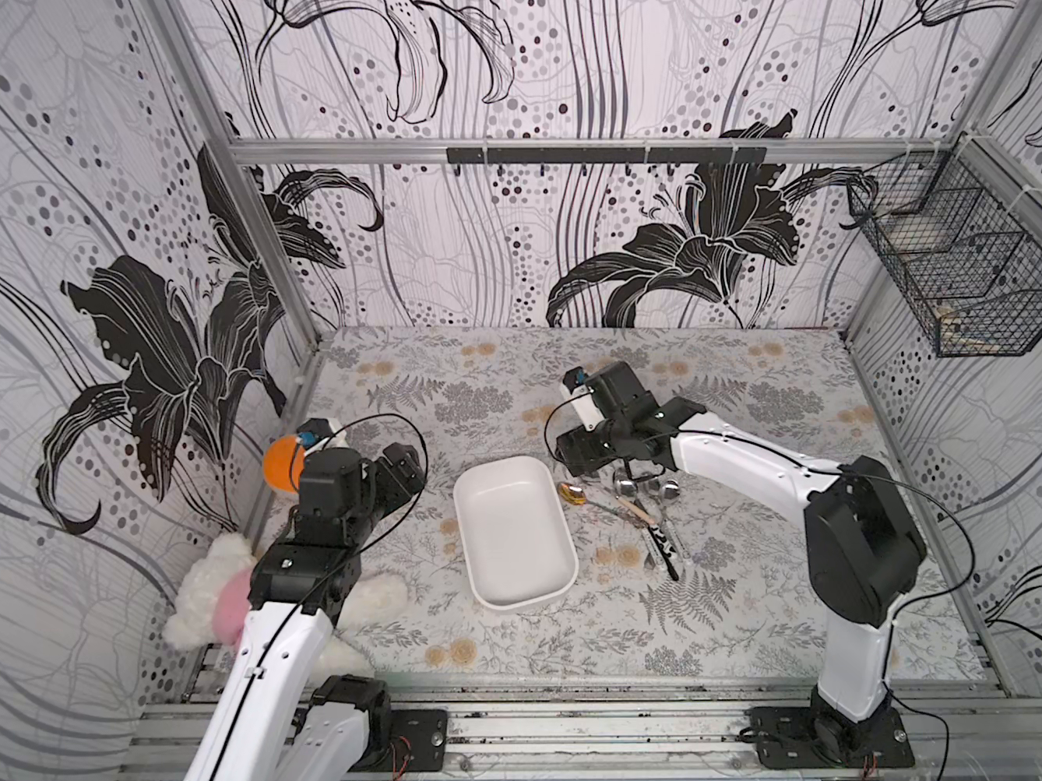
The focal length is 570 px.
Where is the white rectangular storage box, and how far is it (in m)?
(517, 533), 0.940 m
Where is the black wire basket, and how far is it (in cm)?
(967, 248), 91.1 cm
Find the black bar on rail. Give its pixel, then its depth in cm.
(455, 156), 92.5 cm
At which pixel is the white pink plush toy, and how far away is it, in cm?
(217, 593), 77.8 cm
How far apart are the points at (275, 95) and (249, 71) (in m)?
0.043
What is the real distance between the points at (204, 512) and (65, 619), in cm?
25.7
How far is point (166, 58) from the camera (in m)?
0.804
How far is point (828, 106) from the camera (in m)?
0.909
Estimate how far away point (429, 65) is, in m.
0.855
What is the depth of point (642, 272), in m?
1.158
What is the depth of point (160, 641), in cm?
80.8
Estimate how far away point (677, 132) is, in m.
0.944
